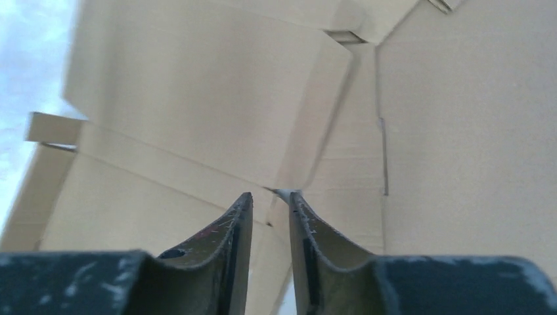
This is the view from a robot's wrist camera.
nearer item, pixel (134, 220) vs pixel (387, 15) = Pixel (387, 15).
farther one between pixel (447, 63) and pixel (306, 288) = Pixel (447, 63).
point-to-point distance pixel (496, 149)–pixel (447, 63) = 7.5 cm.
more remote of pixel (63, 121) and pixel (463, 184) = Pixel (63, 121).
